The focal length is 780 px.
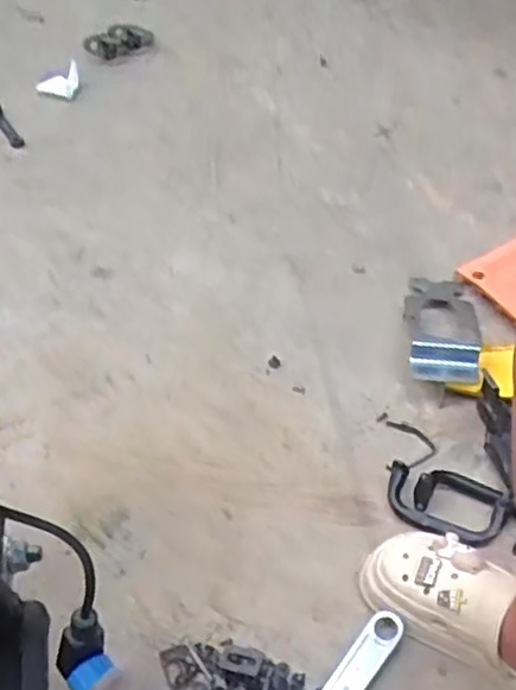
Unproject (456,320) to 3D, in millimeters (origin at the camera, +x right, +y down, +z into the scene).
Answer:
(284, -35, 1118)

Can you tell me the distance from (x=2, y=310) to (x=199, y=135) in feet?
1.500

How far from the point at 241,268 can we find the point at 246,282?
0.086 ft

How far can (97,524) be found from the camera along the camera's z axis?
2.999 feet

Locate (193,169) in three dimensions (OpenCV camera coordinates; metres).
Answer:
(-0.100, -0.275, 1.298)

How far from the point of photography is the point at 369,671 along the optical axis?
0.757 metres

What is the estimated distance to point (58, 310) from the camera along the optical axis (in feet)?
3.683

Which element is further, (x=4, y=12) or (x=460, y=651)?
(x=4, y=12)

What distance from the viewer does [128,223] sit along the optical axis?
122.3 centimetres

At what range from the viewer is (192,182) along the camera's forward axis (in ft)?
4.181

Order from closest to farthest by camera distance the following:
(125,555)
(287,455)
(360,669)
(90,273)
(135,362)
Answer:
(360,669)
(125,555)
(287,455)
(135,362)
(90,273)

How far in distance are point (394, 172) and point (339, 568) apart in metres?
0.736

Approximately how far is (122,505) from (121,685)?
22.0 cm

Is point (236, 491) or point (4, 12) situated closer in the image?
point (236, 491)

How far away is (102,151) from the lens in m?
1.355

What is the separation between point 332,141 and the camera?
54.05 inches

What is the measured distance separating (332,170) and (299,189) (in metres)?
0.068

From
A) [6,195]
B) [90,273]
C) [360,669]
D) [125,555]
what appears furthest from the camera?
[6,195]

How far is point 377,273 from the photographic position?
117.8 cm

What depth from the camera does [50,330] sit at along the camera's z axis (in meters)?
1.097

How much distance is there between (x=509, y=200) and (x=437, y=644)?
828 mm

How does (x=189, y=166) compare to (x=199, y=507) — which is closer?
(x=199, y=507)

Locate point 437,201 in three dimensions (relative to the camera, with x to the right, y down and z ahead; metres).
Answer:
(0.297, -0.235, 1.314)
